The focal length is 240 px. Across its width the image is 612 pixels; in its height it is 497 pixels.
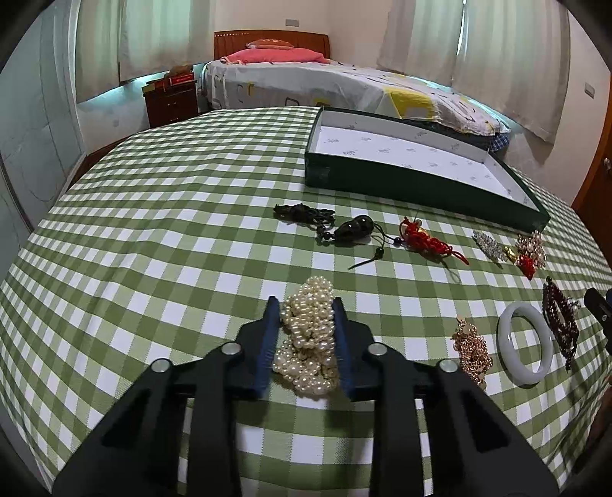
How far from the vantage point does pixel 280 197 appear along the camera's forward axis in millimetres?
202

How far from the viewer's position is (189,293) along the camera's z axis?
0.426ft

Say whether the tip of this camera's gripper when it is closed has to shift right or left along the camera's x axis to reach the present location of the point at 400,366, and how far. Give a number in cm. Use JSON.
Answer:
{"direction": "right", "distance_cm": 3.1}

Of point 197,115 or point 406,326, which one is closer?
point 406,326

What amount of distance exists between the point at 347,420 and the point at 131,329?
129 millimetres

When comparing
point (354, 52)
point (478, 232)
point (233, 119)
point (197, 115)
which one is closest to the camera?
point (478, 232)

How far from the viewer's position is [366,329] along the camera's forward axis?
0.299 ft

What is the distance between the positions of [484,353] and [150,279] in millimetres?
222

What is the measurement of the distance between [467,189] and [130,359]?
0.969ft

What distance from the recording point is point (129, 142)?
0.32 meters

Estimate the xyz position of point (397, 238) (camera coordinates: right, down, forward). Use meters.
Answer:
(0.069, -0.006, 0.168)

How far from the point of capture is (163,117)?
57.39 inches

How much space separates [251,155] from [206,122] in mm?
208

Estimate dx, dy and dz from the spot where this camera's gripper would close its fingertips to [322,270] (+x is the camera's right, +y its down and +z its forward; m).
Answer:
(0.011, -0.020, 0.019)

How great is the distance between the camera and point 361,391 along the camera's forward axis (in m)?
0.06

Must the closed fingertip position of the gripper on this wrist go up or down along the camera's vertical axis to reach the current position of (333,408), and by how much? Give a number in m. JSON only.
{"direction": "down", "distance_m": 0.041}

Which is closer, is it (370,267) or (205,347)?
(205,347)

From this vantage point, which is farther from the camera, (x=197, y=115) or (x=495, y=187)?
(x=197, y=115)

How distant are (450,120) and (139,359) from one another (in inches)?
37.94

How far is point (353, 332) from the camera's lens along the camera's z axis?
0.09 meters

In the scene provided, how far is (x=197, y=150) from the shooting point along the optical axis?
0.895ft

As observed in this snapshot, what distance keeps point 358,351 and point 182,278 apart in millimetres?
115

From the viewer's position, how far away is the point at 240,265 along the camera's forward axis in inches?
5.80

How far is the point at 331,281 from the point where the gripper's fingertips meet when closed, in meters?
0.03

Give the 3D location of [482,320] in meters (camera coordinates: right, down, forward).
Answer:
(0.123, 0.051, 0.123)

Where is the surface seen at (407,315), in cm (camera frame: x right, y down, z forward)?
(6.1, 4.1, 12.8)

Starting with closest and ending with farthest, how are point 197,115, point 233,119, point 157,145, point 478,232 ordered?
point 478,232 → point 157,145 → point 233,119 → point 197,115
